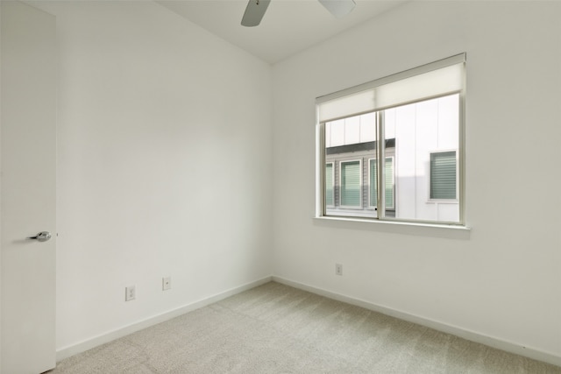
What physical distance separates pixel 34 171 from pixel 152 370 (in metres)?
1.48

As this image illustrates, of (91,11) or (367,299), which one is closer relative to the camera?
(91,11)

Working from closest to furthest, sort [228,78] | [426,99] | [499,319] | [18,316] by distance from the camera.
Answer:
[18,316], [499,319], [426,99], [228,78]

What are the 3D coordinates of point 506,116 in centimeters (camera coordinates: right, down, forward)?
(163, -51, 191)

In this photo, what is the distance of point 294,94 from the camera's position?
3252 millimetres

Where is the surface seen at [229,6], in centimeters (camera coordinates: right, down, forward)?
(-46, -163, 238)

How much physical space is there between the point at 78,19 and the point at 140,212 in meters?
1.50

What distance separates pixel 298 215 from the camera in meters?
3.23

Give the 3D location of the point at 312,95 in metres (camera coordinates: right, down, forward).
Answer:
(0.37, -1.06, 3.08)

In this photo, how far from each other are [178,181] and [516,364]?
292 centimetres

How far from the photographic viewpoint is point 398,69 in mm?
2418

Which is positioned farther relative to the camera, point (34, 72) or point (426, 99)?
point (426, 99)

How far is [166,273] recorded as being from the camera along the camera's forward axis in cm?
242

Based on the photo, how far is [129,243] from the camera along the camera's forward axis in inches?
85.7

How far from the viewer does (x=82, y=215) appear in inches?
76.2

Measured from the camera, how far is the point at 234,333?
2168 mm

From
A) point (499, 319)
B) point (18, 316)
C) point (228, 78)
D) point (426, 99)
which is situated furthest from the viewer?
point (228, 78)

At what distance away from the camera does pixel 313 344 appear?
2014 millimetres

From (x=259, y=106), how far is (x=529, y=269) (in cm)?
297

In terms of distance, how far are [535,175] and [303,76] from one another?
235cm

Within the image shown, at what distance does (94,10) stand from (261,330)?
2833 millimetres

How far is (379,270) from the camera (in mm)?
2553

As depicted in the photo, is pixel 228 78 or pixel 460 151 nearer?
pixel 460 151
